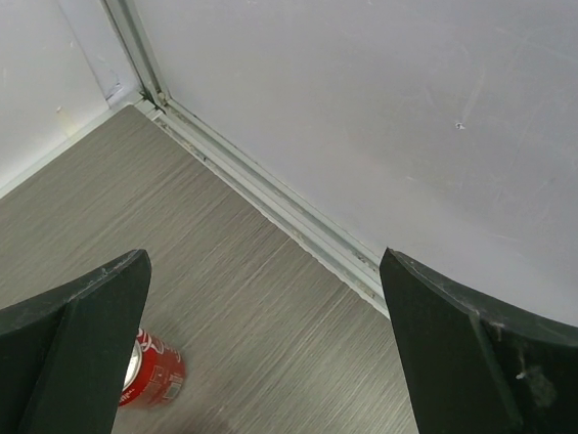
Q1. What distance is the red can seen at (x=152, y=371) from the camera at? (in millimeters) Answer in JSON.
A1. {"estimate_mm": 314}

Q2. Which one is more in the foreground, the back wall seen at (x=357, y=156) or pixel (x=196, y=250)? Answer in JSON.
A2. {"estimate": "back wall seen at (x=357, y=156)"}

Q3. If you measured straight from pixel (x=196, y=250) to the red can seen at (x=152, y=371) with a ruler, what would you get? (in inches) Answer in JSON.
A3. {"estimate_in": 6.7}

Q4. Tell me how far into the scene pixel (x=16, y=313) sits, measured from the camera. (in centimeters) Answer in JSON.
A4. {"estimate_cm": 8.4}

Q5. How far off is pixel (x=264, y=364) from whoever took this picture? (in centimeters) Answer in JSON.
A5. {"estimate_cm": 40.6}

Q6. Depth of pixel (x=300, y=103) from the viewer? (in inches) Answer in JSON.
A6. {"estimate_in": 15.0}

